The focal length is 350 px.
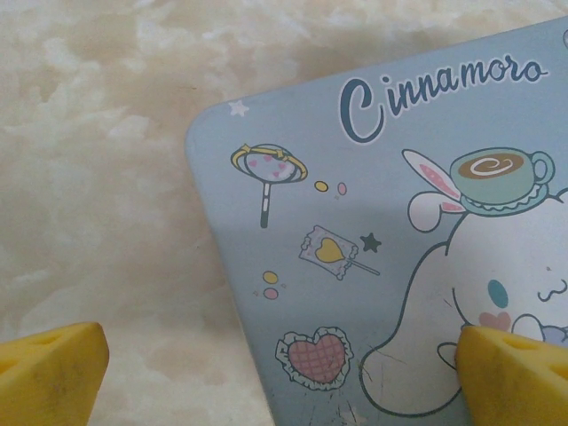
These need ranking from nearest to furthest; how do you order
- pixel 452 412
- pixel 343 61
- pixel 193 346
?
1. pixel 452 412
2. pixel 193 346
3. pixel 343 61

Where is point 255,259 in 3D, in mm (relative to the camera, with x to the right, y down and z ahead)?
(-6, 12, 95)

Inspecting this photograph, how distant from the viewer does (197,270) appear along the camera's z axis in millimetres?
166

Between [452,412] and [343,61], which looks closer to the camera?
[452,412]

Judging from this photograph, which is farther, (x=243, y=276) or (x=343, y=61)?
(x=343, y=61)

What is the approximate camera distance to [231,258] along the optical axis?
0.311 feet

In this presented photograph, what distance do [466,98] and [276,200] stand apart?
72 mm

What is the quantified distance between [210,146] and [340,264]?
0.05 meters

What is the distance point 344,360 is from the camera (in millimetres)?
91

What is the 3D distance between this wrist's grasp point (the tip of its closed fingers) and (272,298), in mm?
12

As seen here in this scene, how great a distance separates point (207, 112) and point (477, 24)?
0.22 m

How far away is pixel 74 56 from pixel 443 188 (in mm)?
202

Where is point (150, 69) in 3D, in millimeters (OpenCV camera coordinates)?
(-72, -82, 195)

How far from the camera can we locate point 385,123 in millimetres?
109

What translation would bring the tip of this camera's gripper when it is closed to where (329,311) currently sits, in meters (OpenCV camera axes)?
(0.013, -0.008, 0.000)

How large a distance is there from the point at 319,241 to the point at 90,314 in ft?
0.38

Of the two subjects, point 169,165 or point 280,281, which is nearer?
point 280,281

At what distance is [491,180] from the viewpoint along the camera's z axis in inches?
4.22

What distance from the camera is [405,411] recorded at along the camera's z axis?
0.296ft

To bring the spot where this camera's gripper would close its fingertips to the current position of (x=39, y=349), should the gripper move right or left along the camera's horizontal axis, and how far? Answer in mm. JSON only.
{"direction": "left", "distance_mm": 53}

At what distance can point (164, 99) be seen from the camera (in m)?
0.19

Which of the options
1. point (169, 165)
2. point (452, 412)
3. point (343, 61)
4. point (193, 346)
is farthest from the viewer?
point (343, 61)

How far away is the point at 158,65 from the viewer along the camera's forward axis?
196 mm

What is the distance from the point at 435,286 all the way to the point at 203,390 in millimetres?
109

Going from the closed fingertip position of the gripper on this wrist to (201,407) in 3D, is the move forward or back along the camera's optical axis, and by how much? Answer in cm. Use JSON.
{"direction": "forward", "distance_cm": 5.5}

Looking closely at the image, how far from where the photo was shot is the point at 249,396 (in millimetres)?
152

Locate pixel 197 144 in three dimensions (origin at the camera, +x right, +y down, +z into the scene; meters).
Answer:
(-0.024, -0.021, 0.103)
